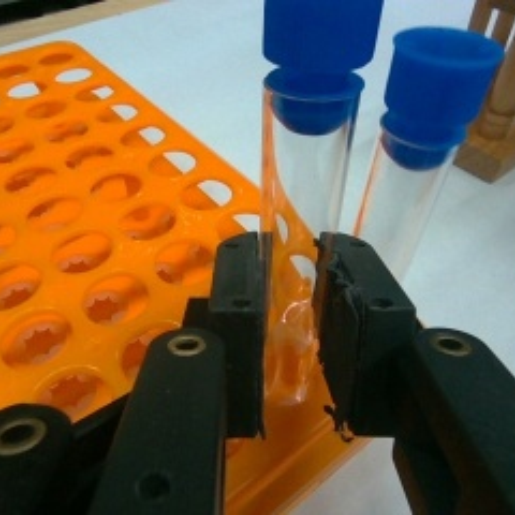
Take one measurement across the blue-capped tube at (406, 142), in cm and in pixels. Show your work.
Actual size ≈ 3.8 cm
Opposite edges: (366, 239), (455, 30)
Size in the image = √((455 - 366)² + (239 - 30)²) = 227 px
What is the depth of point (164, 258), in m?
0.14
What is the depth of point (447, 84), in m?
0.07
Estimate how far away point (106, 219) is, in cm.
15.0
